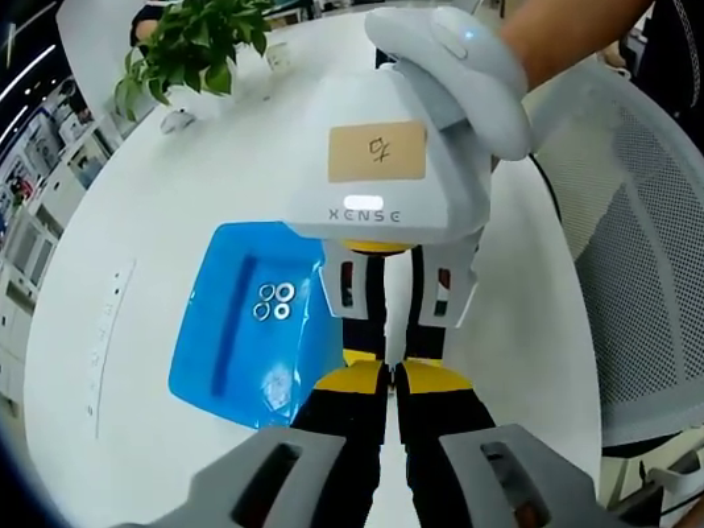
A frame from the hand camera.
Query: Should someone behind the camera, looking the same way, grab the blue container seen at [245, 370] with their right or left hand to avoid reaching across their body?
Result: left
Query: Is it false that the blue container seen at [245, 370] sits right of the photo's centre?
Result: yes
